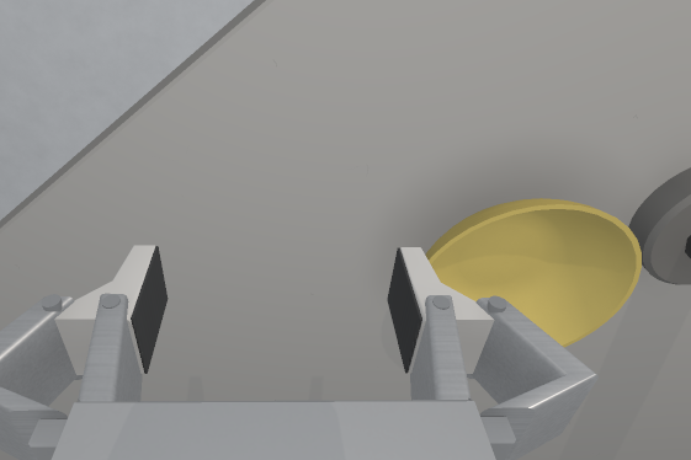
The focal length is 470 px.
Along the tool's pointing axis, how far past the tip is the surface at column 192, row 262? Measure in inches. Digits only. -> 4.9
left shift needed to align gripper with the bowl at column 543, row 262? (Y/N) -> N
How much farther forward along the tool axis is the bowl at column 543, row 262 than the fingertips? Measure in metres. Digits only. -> 0.120
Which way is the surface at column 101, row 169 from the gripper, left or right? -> left
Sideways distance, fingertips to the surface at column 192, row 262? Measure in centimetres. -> 6.1 left
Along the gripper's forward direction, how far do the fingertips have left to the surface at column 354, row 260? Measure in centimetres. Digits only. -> 12.4
